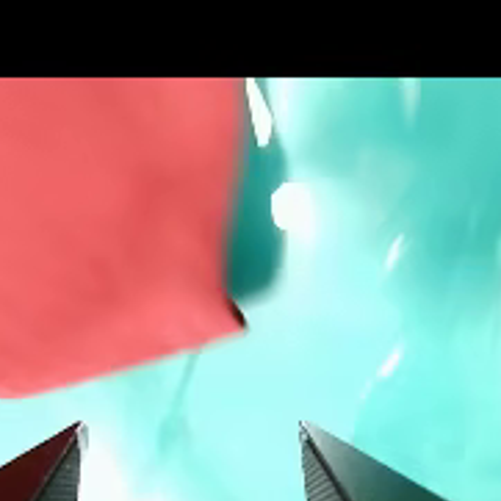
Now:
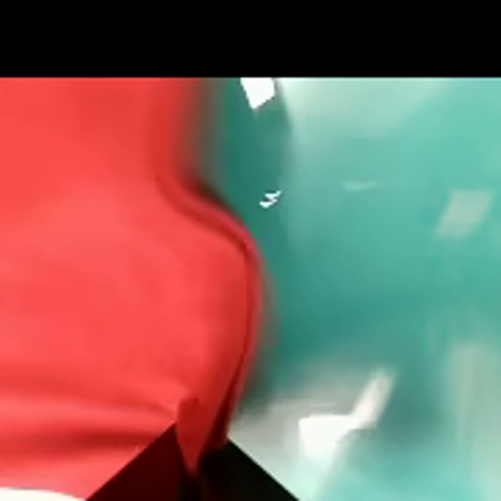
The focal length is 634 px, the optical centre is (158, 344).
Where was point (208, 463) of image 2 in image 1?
on the gripper
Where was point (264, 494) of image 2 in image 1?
on the gripper
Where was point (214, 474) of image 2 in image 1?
on the gripper
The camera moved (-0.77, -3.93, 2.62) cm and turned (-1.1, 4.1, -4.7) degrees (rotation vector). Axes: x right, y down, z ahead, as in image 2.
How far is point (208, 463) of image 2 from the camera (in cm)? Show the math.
Match in image 1: it moves with the camera, so can't triangulate
Depth: about 14.0 cm
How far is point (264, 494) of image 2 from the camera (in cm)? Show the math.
Match in image 1: it moves with the camera, so can't triangulate
Depth: about 12.2 cm
